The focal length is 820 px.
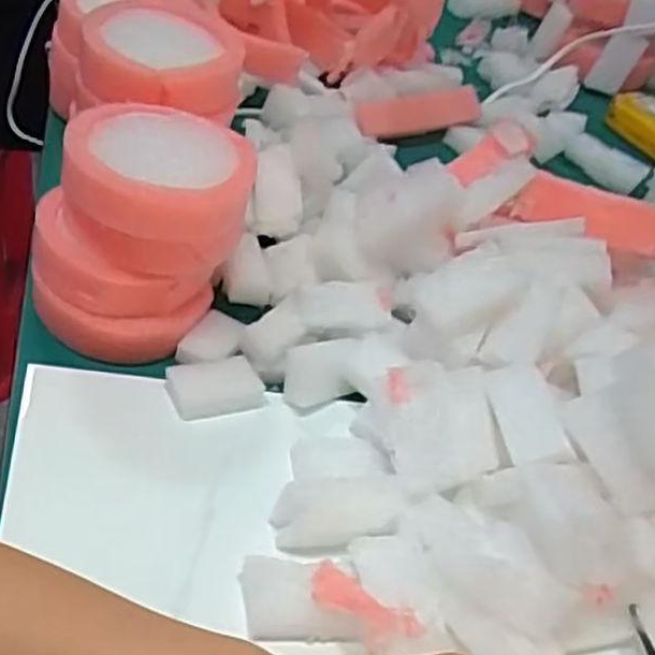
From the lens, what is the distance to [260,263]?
52.5 cm

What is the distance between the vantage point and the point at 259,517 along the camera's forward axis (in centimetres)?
39.0

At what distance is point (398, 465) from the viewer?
0.40 m

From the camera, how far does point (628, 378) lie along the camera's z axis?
1.311ft

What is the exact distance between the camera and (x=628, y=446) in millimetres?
395

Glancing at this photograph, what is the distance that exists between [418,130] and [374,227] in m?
0.24

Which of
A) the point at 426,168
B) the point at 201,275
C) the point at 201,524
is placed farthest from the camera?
the point at 426,168

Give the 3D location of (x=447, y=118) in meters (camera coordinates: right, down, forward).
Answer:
(0.088, -0.164, 0.710)

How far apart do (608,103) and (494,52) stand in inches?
4.51

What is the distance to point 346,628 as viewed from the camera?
13.28 inches

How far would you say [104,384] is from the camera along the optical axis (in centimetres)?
42.1

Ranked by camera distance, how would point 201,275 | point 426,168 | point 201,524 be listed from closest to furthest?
point 201,524, point 201,275, point 426,168

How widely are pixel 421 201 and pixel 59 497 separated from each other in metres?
0.26

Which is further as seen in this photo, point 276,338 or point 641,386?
point 276,338

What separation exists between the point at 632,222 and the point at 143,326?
312 millimetres

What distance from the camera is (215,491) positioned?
0.39 m

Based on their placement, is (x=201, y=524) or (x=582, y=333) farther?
(x=582, y=333)

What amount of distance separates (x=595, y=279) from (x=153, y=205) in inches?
9.40

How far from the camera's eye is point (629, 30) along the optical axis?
0.82m

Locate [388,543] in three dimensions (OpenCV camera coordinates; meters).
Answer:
(0.024, 0.095, 0.367)

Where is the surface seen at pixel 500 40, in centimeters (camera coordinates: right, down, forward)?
(15.6, -27.4, 87.9)

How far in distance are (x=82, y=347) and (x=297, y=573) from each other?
17.9 cm
